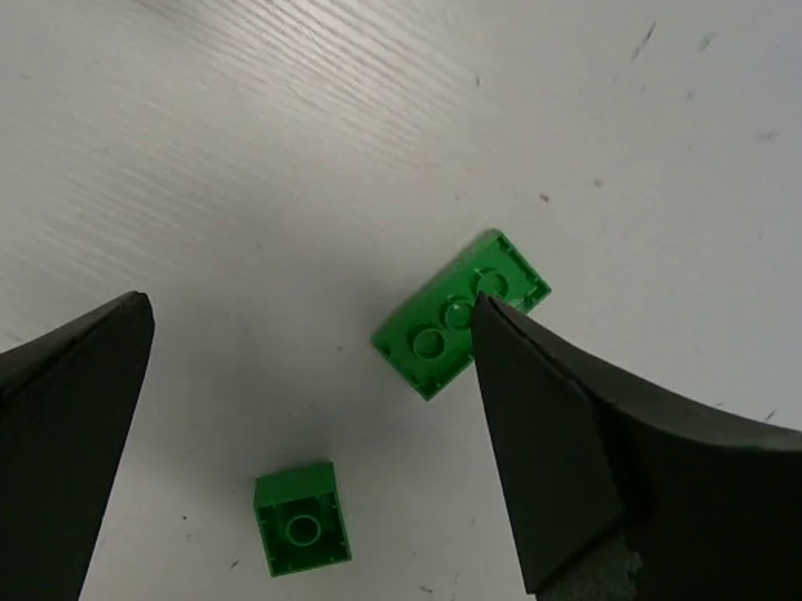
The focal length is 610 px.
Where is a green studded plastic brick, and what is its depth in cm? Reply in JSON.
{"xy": [423, 339], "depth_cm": 23.2}
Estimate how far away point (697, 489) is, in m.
0.059
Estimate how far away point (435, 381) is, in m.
0.233
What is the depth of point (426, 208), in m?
0.232
